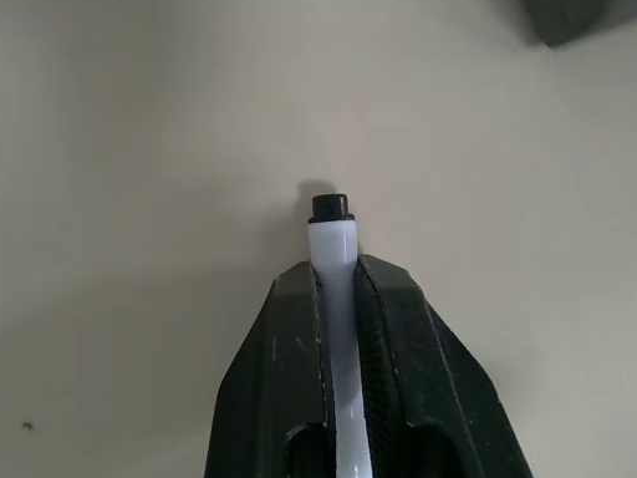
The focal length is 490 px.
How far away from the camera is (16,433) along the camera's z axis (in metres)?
0.100

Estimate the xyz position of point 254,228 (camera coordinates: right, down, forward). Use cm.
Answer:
(-1.3, -0.2, 10.3)

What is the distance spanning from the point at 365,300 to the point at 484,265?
0.107 feet

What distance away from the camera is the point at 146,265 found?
10.2 centimetres

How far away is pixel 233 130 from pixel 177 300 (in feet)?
0.124

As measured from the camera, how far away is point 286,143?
0.104 meters

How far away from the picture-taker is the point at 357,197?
4.08 inches

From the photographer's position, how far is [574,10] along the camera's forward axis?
0.320ft

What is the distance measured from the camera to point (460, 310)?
103 millimetres

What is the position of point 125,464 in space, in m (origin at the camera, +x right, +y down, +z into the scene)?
(-0.038, 0.044, 0.094)

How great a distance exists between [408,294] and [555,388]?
0.157 ft

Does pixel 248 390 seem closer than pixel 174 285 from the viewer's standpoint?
Yes

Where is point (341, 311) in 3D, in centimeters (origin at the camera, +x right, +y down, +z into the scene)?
(0.4, 1.4, 9.4)

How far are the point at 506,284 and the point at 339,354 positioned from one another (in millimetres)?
38

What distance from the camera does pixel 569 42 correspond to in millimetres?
103

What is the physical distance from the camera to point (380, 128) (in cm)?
10.4

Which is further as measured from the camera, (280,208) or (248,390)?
(280,208)

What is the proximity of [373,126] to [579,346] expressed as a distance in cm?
6.2

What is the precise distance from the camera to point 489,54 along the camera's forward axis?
0.346 ft
